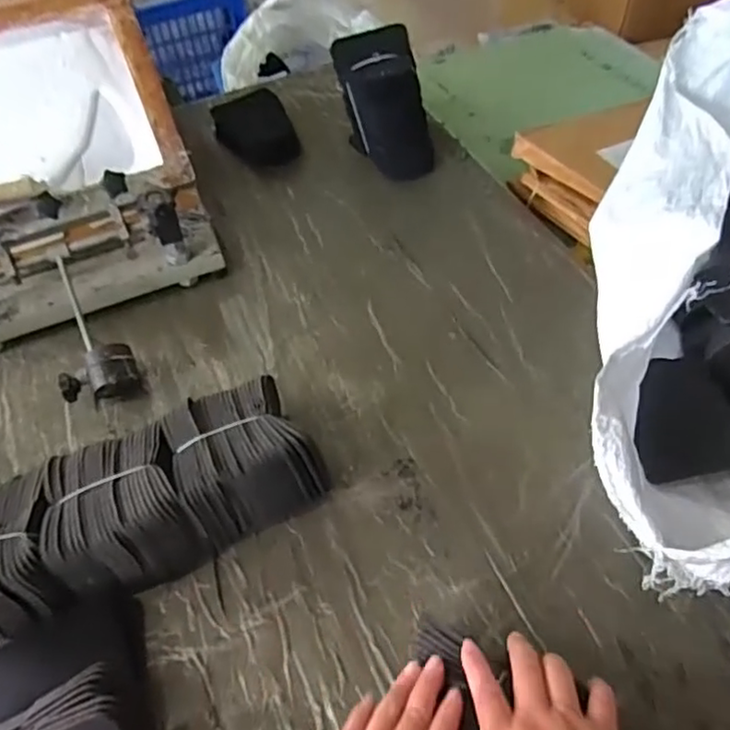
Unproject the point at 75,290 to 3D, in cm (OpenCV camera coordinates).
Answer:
(-35.8, -9.2, 77.7)

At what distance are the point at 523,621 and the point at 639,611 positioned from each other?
99 mm

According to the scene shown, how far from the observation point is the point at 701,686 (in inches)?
19.86

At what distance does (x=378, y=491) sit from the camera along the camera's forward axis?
64.3 cm

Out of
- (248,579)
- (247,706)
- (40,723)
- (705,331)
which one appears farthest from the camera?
(705,331)

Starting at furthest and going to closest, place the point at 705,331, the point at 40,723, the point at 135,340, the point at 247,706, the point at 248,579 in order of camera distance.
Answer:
the point at 135,340
the point at 705,331
the point at 248,579
the point at 247,706
the point at 40,723

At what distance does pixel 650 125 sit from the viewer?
698 mm

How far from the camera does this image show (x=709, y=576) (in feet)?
1.52

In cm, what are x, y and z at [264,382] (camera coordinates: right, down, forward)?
(-10.5, 1.9, 65.7)

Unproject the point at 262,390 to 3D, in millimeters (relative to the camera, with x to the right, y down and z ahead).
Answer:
(-106, 26, 647)

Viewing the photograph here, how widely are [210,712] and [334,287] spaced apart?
0.51 meters

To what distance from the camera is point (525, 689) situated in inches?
16.34

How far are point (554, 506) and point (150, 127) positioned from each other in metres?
0.68

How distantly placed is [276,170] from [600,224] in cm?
51.6

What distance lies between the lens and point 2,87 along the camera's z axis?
78.8 cm

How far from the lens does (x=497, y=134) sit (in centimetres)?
108.3

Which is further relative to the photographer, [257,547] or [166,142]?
[166,142]

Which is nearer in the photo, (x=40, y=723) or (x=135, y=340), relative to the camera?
(x=40, y=723)

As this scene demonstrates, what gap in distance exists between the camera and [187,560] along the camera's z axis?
23.42 inches

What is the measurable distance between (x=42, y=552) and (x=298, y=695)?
0.813ft

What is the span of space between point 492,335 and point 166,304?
0.43 meters

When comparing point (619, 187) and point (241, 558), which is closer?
point (241, 558)

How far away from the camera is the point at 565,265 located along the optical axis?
794 millimetres
